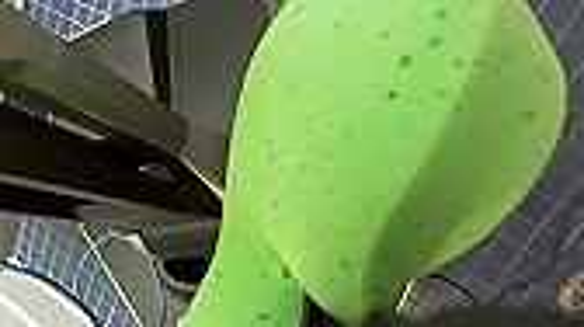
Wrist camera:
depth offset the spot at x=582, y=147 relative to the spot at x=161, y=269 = 12.0 centimetres
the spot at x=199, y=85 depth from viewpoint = 45.7 centimetres
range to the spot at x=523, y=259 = 59.8 centimetres
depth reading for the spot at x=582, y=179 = 54.9 centimetres
